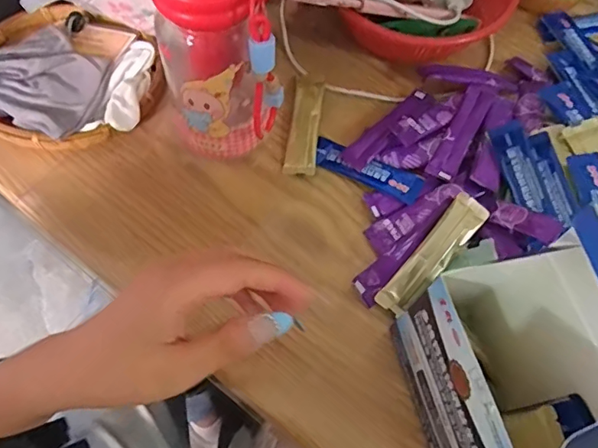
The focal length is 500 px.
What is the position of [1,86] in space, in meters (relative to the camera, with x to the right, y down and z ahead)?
(-0.241, -0.112, 0.405)

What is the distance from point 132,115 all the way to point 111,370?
22.6cm

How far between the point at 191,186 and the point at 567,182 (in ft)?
0.995

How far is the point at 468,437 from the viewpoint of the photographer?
0.267 meters

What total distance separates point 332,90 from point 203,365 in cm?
28.5

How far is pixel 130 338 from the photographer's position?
255 mm

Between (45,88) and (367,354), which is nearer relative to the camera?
(367,354)

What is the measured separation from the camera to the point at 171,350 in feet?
0.832

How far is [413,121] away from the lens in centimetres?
41.8

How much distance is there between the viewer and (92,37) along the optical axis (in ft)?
1.485

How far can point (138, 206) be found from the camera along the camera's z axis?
44.0 centimetres

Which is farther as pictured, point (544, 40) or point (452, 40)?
point (544, 40)

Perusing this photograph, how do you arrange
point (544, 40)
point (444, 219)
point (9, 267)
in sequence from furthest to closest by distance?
point (9, 267) > point (544, 40) > point (444, 219)

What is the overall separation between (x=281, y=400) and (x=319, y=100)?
0.818ft

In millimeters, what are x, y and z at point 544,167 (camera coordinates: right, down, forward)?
(187, -44, 383)

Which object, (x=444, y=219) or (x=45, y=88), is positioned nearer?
(x=444, y=219)

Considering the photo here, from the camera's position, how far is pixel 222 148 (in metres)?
0.396

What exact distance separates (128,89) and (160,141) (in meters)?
0.050

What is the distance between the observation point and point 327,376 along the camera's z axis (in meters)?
0.376

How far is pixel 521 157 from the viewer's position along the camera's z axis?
1.268ft

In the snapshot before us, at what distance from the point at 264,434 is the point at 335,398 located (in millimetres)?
494

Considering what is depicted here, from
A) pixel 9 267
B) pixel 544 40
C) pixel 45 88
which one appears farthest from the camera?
pixel 9 267

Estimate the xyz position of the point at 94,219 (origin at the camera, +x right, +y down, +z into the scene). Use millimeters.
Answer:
(-175, -4, 429)
